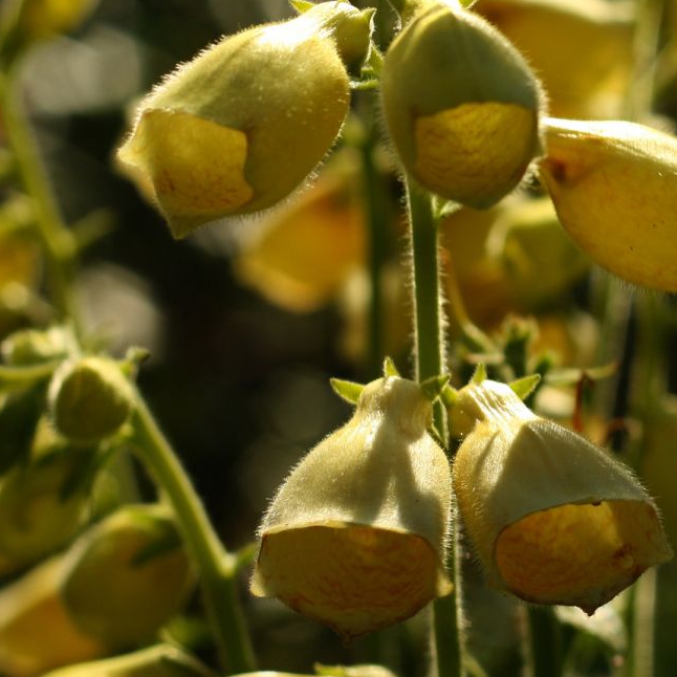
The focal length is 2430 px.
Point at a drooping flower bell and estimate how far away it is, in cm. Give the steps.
Location: (363, 517)
Opposite edges: (320, 619), (416, 384)
Size in pixels = sqrt((416 - 320)^2 + (619 - 384)^2) = 254 px
True size: about 3.7 cm
Depth = focal length * true size / size in pixels = 2430 * 3.7 / 254 = 35.4 cm
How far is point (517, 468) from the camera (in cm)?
35.4
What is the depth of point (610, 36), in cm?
51.6
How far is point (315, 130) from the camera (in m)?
0.357
